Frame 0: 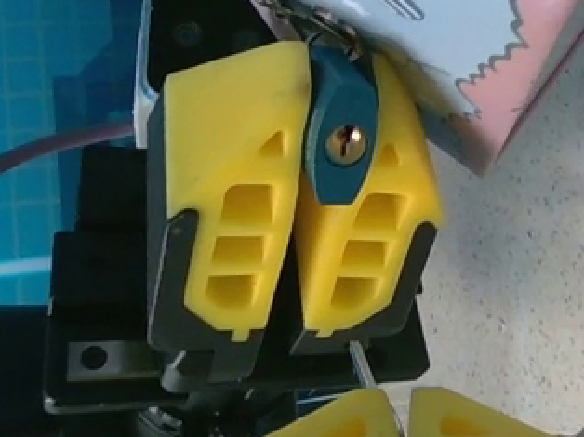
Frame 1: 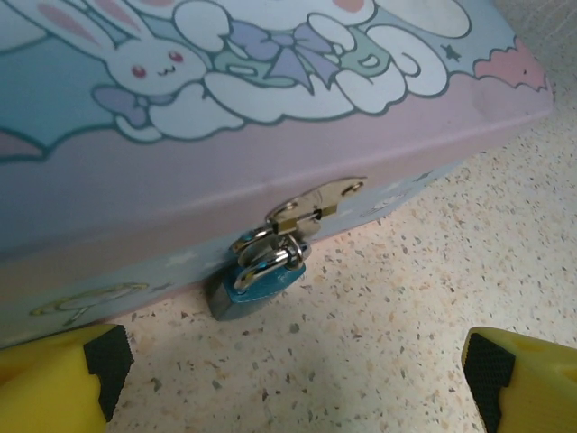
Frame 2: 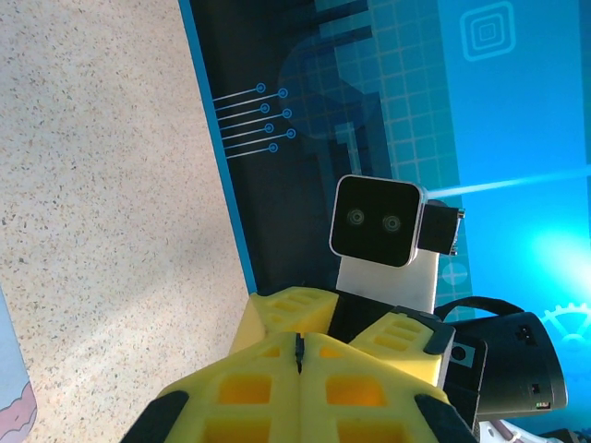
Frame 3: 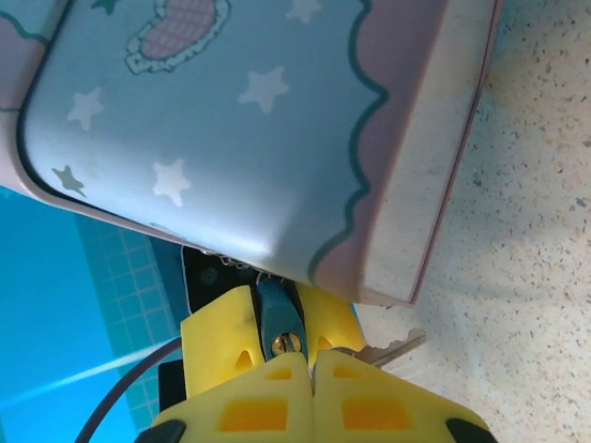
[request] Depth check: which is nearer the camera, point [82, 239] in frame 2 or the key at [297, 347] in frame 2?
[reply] The key at [297, 347] in frame 2.
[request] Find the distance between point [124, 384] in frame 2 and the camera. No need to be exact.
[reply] 0.35 m.
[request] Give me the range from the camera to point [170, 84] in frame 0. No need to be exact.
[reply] 0.15 m.
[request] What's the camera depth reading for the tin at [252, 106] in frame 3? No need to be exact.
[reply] 0.05 m.
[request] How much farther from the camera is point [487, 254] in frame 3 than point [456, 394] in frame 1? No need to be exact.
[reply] 0.12 m.
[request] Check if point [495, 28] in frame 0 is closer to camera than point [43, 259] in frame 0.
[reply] Yes.
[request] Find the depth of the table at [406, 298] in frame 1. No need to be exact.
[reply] 0.14 m.
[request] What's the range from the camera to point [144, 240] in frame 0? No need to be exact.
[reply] 0.20 m.
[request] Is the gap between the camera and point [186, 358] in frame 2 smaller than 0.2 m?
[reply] No.
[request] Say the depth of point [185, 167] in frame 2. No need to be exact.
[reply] 0.53 m.
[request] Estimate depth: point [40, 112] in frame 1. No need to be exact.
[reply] 0.04 m.
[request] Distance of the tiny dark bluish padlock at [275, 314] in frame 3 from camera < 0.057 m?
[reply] No.
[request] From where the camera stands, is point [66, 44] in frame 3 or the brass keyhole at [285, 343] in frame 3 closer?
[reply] Point [66, 44] in frame 3.
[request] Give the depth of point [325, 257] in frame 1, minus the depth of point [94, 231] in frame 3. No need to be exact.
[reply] -0.60 m.
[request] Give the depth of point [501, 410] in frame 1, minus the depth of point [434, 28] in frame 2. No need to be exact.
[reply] -0.51 m.
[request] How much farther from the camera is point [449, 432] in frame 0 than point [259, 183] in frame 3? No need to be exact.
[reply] 0.03 m.
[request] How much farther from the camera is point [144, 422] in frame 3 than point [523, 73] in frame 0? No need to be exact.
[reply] 0.60 m.
